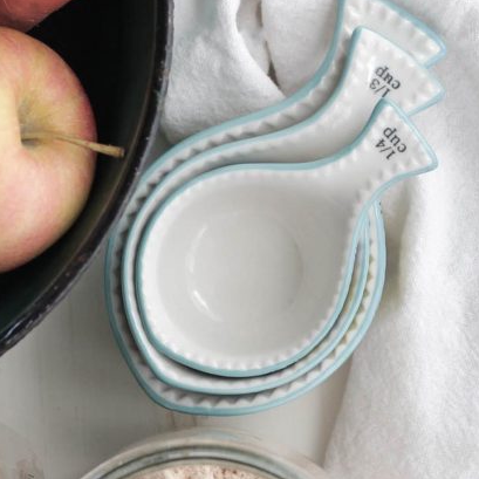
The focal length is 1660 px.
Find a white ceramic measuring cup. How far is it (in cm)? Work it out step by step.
Pixel: (267, 122)
Opposite edges: (105, 276), (396, 6)
Size in pixels = √((396 - 105)² + (276 - 6)²) = 397 px
Real size ≈ 13.2 cm
Distance = focal length · real size / size in pixels = 1660 · 13.2 / 397 = 55.2 cm
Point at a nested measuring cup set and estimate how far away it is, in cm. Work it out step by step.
Pixel: (275, 226)
Opposite edges: (154, 398), (416, 18)
Size in pixels = √((416 - 154)² + (398 - 18)²) = 462 px
Real size ≈ 15.5 cm
Distance = focal length · real size / size in pixels = 1660 · 15.5 / 462 = 55.7 cm
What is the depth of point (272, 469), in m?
0.54
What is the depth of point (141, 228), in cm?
55.2
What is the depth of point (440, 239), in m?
0.56
